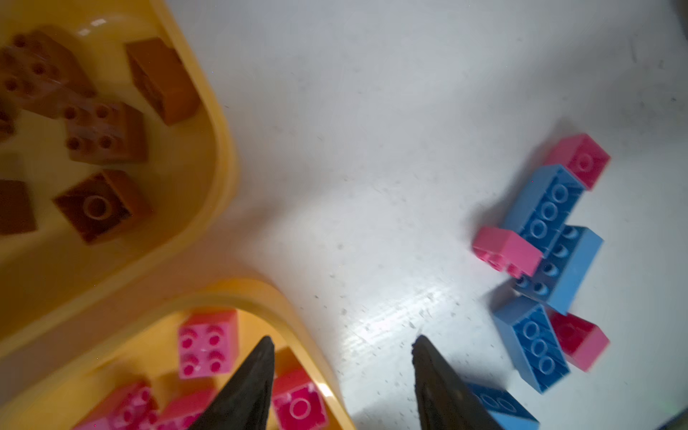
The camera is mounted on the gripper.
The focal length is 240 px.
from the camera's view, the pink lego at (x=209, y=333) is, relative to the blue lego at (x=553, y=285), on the left.
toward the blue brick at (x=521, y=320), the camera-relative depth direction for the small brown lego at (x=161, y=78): farther
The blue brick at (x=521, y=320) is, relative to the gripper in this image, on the right.
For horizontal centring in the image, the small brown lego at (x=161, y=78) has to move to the right.
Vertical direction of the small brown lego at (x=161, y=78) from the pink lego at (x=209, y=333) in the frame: up
